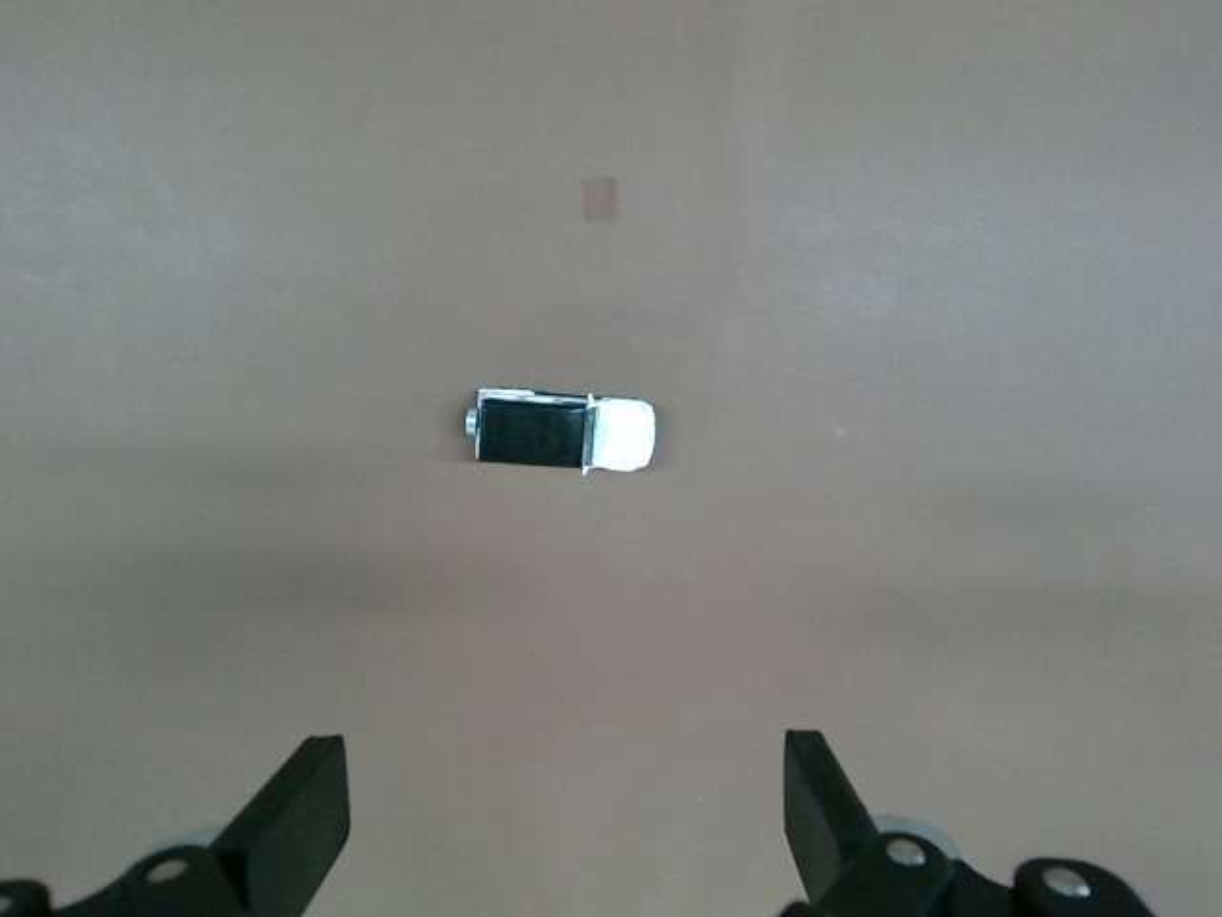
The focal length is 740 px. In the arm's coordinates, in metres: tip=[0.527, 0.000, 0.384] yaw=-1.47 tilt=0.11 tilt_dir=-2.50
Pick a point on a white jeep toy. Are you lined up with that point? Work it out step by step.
White jeep toy: pixel (568, 430)
Where the gripper would land: (573, 467)
Offset right in the image ≈ -0.003 m
Offset up in the image ≈ 0.025 m
Image right, in the arm's axes = (cos(yaw), sin(yaw)) = (cos(-1.47), sin(-1.47)) = (0.101, -0.995)
Image up, in the arm's axes = (-sin(yaw), cos(yaw)) = (0.995, 0.101)
Move = offset right × image right + offset up × image up = -0.003 × (0.101, -0.995) + 0.025 × (0.995, 0.101) = (0.025, 0.006) m
Goal = tip + move = (0.527, 0.000) + (0.025, 0.006) = (0.552, 0.006) m
Distance to move = √(0.025² + 0.006²) = 0.026 m
Lined up (within 0.02 m)? 0.026 ≥ 0.02, so no
